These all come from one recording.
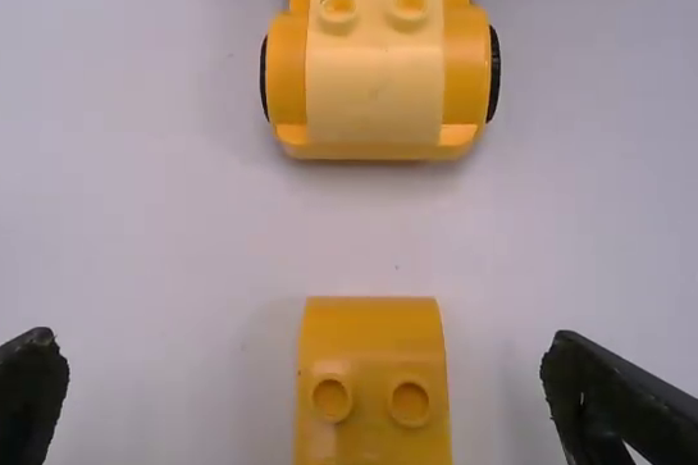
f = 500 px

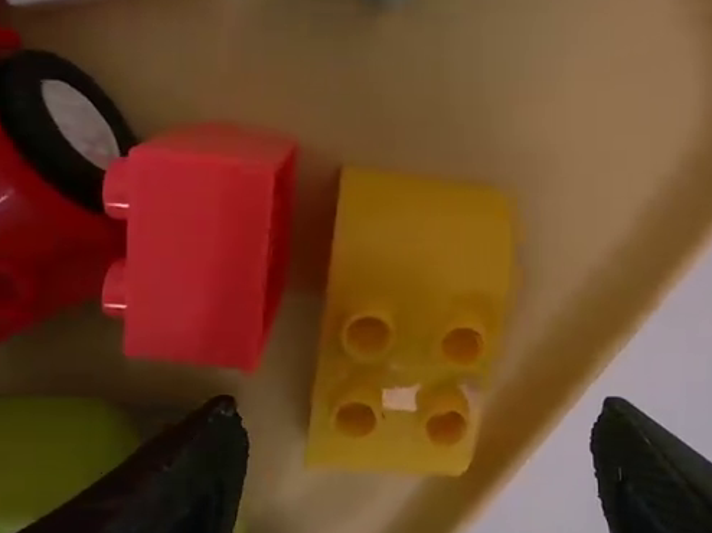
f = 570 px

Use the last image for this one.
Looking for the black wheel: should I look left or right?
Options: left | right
left
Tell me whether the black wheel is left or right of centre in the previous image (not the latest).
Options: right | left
right
